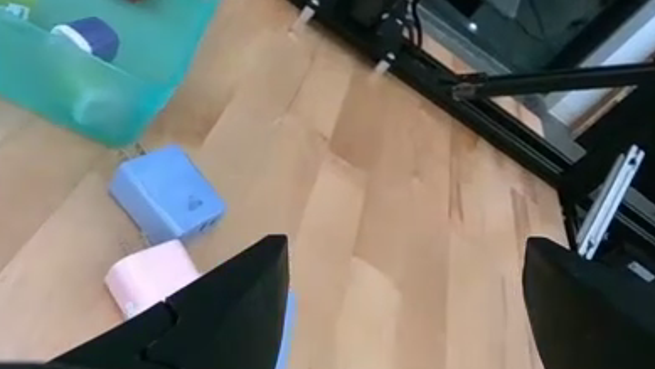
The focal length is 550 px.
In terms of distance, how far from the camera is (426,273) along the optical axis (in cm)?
46.1

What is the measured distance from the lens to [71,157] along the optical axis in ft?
1.116

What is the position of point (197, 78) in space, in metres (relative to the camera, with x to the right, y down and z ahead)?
(-0.107, -0.088, 0.452)

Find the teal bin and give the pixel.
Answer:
(147, 66)

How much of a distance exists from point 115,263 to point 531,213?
1.596 ft

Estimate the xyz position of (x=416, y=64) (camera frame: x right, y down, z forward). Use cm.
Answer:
(10.9, -14.6, 65.7)

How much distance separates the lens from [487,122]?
2.241ft

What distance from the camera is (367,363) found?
369 millimetres

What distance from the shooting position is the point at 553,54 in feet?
11.820

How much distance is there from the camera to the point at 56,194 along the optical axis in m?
0.320

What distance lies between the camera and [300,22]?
2.001 feet

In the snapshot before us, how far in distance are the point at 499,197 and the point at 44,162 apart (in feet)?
1.524

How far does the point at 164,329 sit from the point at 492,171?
624mm

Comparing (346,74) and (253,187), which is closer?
(253,187)

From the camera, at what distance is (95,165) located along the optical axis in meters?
0.346

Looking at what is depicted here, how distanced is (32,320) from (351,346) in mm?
191

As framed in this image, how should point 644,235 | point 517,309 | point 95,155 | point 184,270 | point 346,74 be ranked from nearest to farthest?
point 184,270
point 95,155
point 517,309
point 346,74
point 644,235

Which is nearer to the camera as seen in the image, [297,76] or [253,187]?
[253,187]
